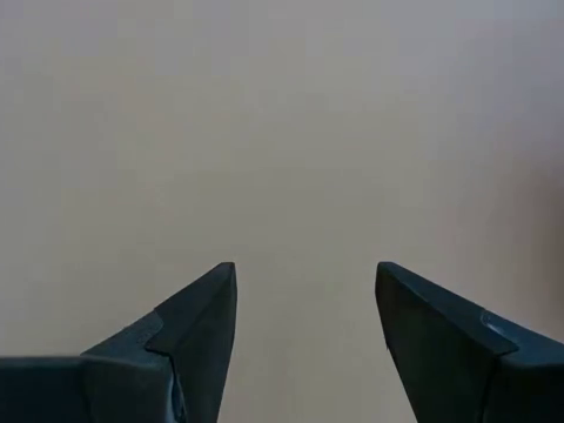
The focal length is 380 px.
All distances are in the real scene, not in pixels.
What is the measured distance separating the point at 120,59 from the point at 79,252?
0.085 metres

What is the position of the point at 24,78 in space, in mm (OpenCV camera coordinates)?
(-101, -52, 145)

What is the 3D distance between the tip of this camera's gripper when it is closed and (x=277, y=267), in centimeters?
7.7

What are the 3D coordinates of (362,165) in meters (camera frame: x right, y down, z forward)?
(0.046, -0.027, 0.220)

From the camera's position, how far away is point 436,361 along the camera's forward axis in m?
0.075

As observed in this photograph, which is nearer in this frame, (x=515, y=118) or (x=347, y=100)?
(x=347, y=100)

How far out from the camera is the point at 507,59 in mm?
312

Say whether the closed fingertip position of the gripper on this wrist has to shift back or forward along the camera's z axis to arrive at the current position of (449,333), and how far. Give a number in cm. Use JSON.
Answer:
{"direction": "back", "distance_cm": 4.0}

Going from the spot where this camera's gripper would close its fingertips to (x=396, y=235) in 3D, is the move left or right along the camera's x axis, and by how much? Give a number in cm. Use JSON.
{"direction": "right", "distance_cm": 6.0}

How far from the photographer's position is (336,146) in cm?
21.3

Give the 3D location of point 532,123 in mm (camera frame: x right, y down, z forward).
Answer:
(205, -72, 315)

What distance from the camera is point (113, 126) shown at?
0.159 meters

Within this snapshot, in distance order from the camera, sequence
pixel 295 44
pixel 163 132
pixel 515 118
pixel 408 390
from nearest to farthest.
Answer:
1. pixel 408 390
2. pixel 163 132
3. pixel 295 44
4. pixel 515 118

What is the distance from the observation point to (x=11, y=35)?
146 millimetres

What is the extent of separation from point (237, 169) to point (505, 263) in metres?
0.204

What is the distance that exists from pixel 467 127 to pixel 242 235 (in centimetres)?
18.8

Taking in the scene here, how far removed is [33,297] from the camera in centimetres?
13.9

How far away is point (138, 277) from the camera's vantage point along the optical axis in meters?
0.157

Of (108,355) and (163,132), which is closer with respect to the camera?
(108,355)

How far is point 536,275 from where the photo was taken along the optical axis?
281 millimetres

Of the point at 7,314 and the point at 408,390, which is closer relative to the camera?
the point at 408,390

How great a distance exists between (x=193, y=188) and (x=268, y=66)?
7.9 centimetres

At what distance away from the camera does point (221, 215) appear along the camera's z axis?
0.177m

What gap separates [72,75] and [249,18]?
0.094 metres

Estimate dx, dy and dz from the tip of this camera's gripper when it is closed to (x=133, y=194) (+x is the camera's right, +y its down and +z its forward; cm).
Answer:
(-7.0, -2.7, 5.0)

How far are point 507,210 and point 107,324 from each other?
26.9cm

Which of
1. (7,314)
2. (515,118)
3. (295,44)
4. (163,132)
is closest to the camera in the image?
(7,314)
